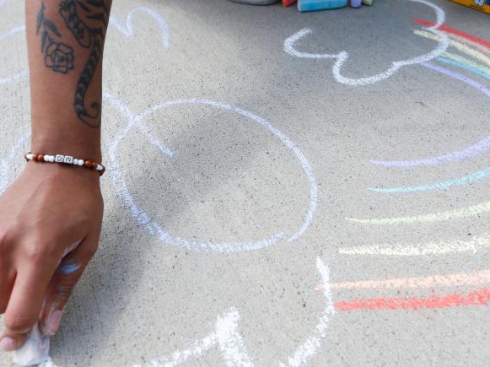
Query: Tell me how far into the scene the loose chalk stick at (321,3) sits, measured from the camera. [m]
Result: 1.022 m
